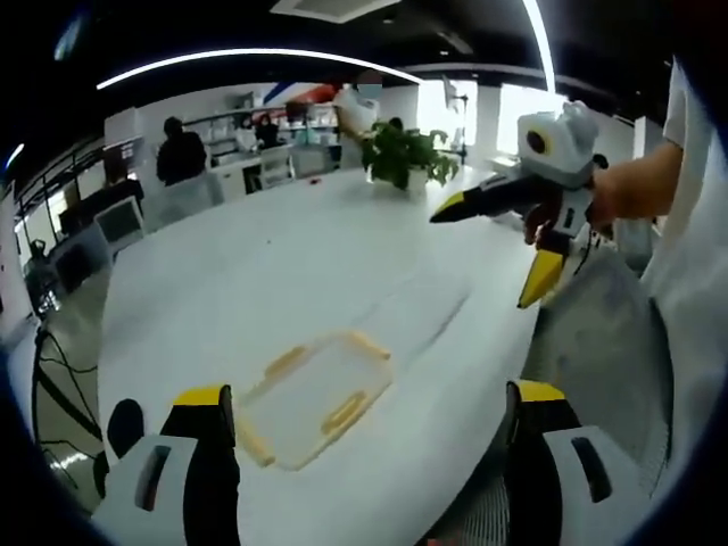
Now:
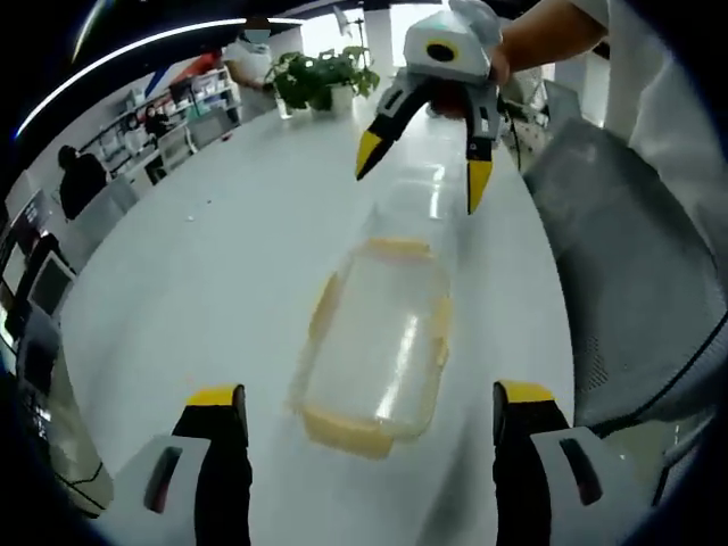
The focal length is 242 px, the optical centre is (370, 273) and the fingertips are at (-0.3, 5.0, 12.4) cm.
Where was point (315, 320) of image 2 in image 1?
[271, 369]
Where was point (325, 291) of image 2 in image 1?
[286, 355]
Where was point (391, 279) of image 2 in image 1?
[343, 368]
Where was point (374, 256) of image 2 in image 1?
[345, 345]
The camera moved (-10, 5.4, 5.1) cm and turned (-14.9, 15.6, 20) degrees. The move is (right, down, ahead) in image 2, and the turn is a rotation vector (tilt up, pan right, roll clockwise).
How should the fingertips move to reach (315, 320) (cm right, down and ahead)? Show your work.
Same point in image 1: (271, 369)
Lens distortion: too large to triangulate
Depth ~ 18.6 cm
Right of the camera = (x - centre x) * depth / focal length = (315 - 370) * 18.6 / 242 = -4.2 cm
Down from the camera = (y - centre y) * depth / focal length = (320 - 273) * 18.6 / 242 = 3.6 cm
Offset = (right, down, depth) - fingertips = (-4.2, 3.6, 18.6) - (-0.3, 5.0, 12.4) = (-3.9, -1.4, 6.2) cm
Between the fingers? no
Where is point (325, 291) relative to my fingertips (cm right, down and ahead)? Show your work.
Same point in image 1: (286, 355)
Lens distortion: small
Corrected for the turn = (286, 355) rotated by (14.9, -15.6, -20) degrees = (239, 332)
Disparity in x = 239 - 325 = -86 px
Pixels from centre = 239 - 370 = -131 px
Depth = (focal length * move right - pixels from centre * move ahead) / disparity = (242 * (-10) - (-131) * 5.1) / (-86) = (-2420 - (-668.1)) / (-86) = -1751.9 / (-86) = 20.4 cm
Right of the camera = (x - centre x) * depth / focal length = (325 - 370) * 20.4 / 242 = -3.8 cm
Down from the camera = (y - centre y) * depth / focal length = (291 - 273) * 20.4 / 242 = 1.5 cm
Offset = (right, down, depth) - fingertips = (-3.8, 1.5, 20.4) - (-0.3, 5.0, 12.4) = (-3.5, -3.5, 8.0) cm
Between the fingers? no
